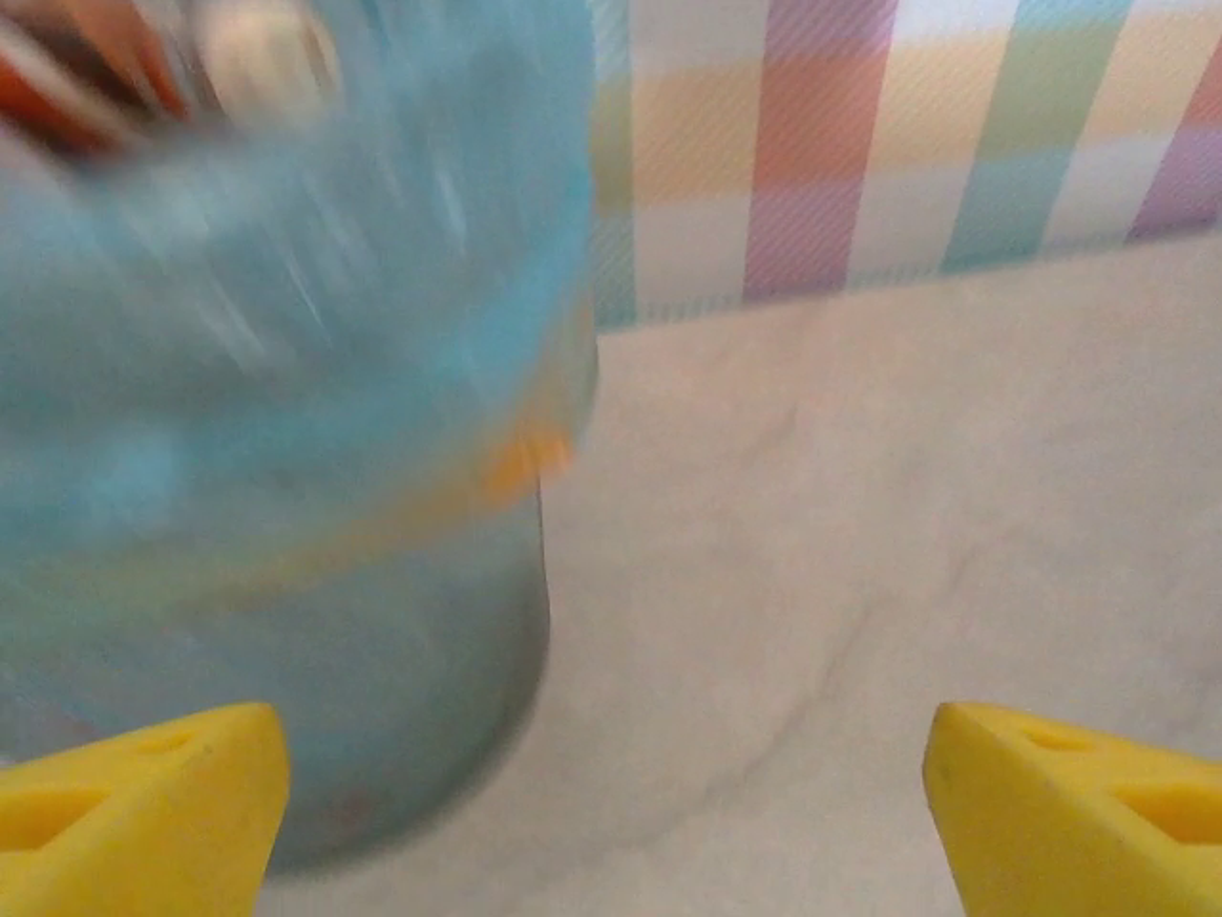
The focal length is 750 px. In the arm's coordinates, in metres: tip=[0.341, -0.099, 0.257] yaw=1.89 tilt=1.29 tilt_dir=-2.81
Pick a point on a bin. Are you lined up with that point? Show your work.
Bin: pixel (287, 480)
Going straight down, the gripper lands: below the image
Error right in the image ≈ -0.059 m
Error up in the image ≈ 0.055 m
Image right, in the arm's axes = (cos(yaw), sin(yaw)) = (cos(1.89), sin(1.89)) = (-0.314, 0.949)
Image up, in the arm's axes = (-sin(yaw), cos(yaw)) = (-0.949, -0.314)
Move = error right × image right + error up × image up = -0.059 × (-0.314, 0.949) + 0.055 × (-0.949, -0.314) = (-0.034, -0.073) m
Goal = tip + move = (0.341, -0.099) + (-0.034, -0.073) = (0.307, -0.172) m
Length of the move = √((-0.034)² + (-0.073)²) = 0.081 m
Lined up (within 0.02 m)? 0.081 ≥ 0.02, so no
